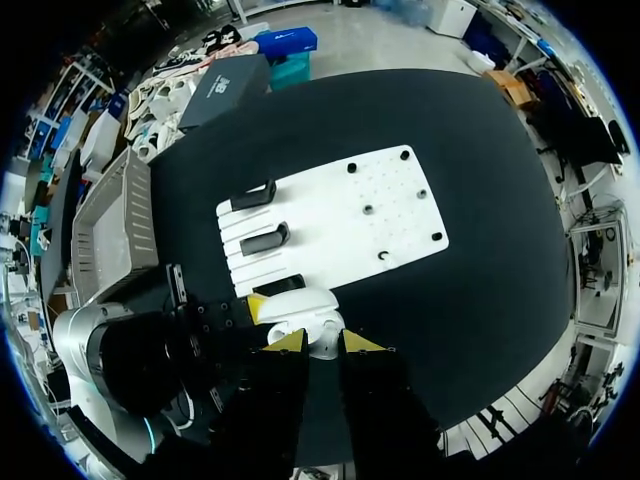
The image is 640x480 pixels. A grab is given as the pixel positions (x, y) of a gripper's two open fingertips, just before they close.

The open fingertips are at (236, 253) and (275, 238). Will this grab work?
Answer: No

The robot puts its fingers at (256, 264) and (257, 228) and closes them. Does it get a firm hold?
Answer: Yes

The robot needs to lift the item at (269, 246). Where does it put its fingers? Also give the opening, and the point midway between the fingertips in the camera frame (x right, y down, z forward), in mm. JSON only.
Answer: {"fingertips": [[265, 226], [274, 258]], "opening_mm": 43, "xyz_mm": [-69, -11, 261]}

